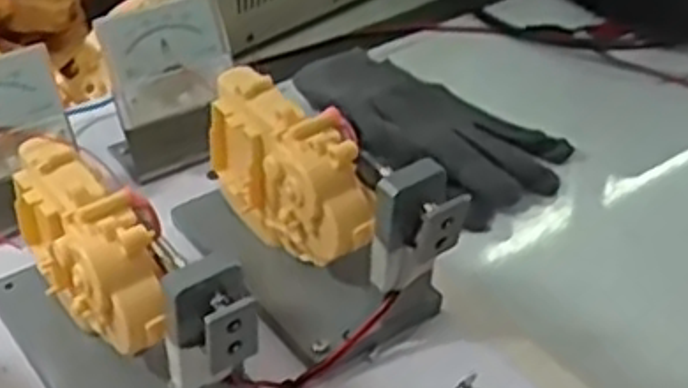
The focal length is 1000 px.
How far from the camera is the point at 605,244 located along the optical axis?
28.43 inches

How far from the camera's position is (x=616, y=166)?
75.8 cm

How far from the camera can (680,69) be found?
76.5 cm

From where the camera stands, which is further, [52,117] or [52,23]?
[52,23]

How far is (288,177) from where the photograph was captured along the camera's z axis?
405 millimetres

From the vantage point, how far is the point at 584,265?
2.412 feet

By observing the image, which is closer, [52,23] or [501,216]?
[501,216]

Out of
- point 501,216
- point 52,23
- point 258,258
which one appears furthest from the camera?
point 52,23

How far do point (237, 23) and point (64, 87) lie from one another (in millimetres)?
152

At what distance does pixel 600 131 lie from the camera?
0.75m

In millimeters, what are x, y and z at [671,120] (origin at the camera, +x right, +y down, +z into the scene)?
(230, -51, 729)

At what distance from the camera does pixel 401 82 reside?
69.3 centimetres

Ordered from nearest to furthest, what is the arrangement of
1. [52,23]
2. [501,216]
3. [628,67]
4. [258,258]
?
[258,258] < [501,216] < [52,23] < [628,67]

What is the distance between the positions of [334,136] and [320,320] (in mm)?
80

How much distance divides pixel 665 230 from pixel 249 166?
1.241 feet

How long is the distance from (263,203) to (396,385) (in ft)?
0.33

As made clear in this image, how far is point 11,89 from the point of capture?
459mm

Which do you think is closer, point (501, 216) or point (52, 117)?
point (52, 117)

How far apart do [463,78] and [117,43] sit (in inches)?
14.00

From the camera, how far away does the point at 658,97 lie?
28.53 inches

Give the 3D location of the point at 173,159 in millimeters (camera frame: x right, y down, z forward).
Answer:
(-90, -18, 524)

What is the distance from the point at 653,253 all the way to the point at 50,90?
0.45 metres

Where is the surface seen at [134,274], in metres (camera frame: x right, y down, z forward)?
(-0.075, 0.029, 0.352)
